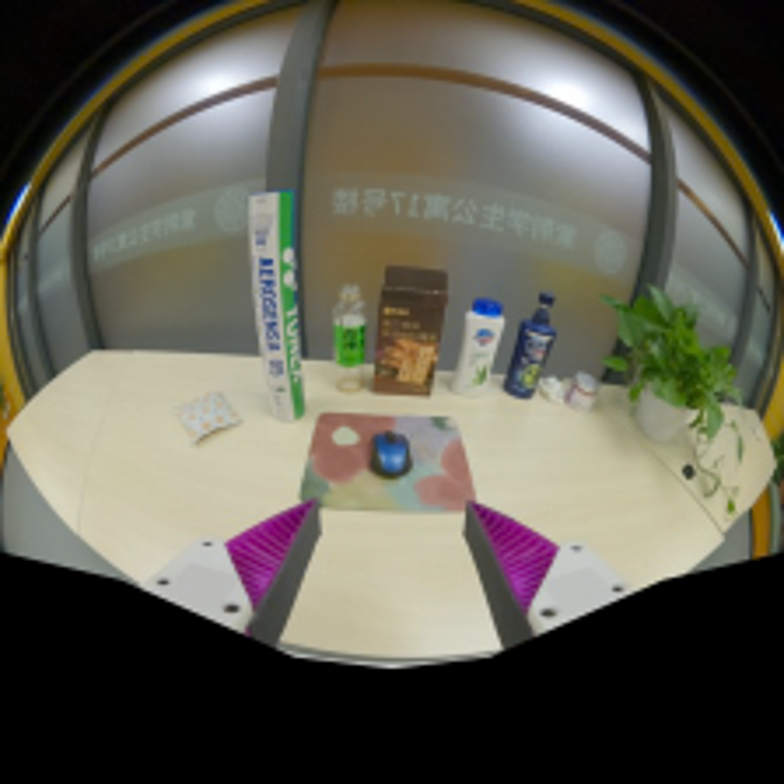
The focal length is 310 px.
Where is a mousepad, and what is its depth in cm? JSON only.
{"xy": [337, 474], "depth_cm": 44.5}
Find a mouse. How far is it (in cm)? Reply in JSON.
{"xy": [390, 453], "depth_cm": 44.1}
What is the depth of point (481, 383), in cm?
61.8
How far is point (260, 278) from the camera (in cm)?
38.1
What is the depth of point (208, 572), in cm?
7.3
